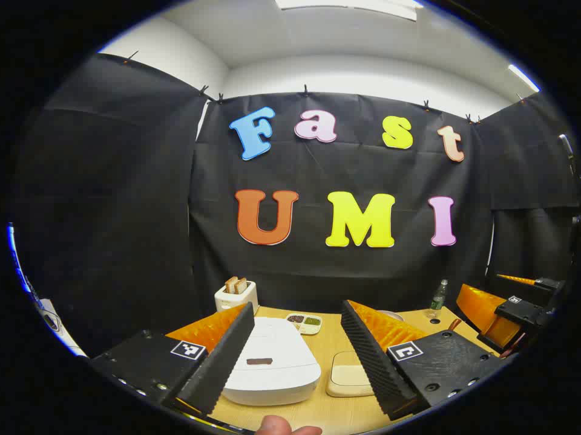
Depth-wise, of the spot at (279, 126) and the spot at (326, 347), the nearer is the spot at (326, 347).
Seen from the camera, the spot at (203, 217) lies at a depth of 915 millimeters.
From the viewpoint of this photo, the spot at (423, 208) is 793 millimeters away.
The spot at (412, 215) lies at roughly 806 millimeters from the camera.
